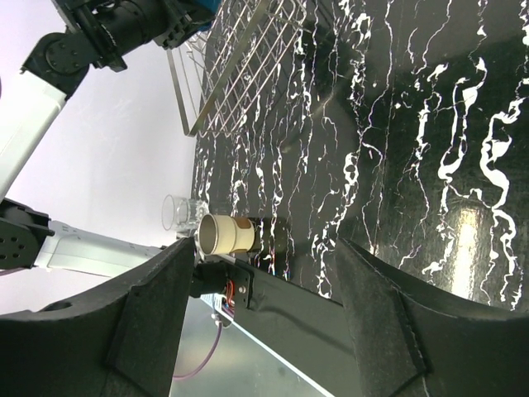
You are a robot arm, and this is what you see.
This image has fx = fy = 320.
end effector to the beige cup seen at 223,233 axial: 244mm
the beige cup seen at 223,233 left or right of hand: left
